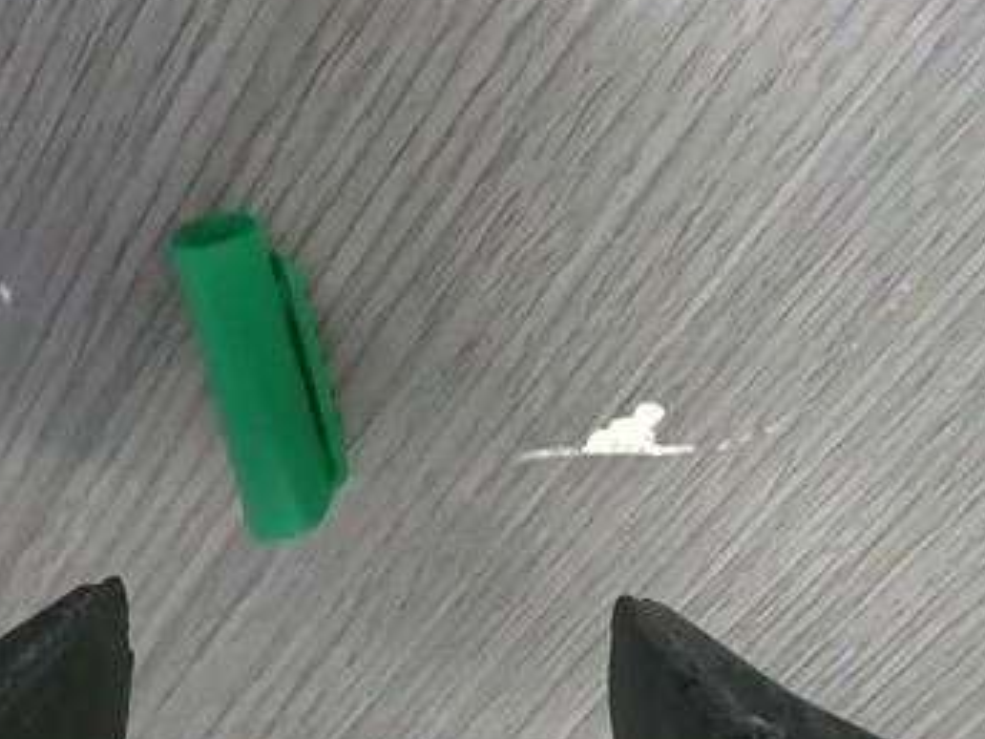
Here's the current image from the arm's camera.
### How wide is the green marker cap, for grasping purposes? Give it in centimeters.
1.4 centimetres.

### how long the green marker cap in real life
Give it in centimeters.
4.2 centimetres.

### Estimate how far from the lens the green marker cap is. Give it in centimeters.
14.6 centimetres.

